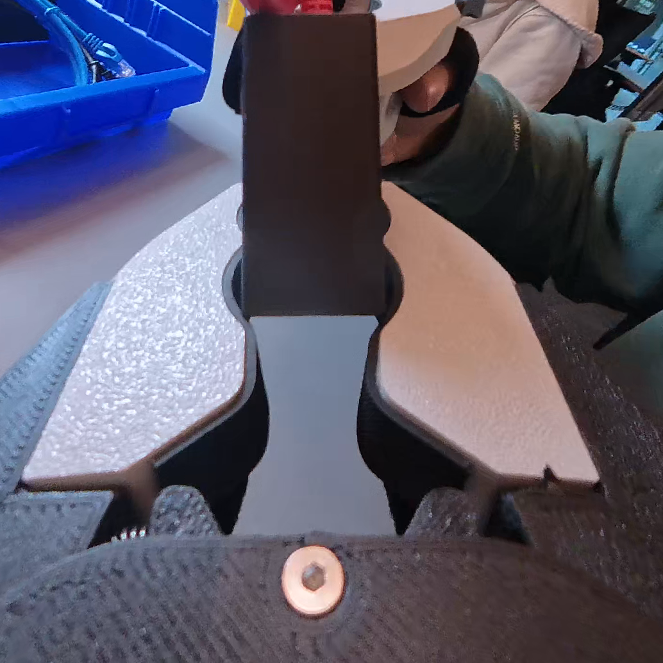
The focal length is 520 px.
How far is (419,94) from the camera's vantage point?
19.0 cm

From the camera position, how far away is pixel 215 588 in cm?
5.5

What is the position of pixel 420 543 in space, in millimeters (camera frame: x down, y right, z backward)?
(20, 9, -59)

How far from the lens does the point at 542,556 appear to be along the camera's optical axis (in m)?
0.061

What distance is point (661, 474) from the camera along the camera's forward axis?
0.229 feet

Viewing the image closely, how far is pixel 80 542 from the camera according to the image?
61 mm

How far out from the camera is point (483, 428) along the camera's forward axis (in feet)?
0.241

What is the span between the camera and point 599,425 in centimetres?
7.4

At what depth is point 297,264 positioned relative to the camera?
0.087 metres

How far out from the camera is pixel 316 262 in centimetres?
8.7
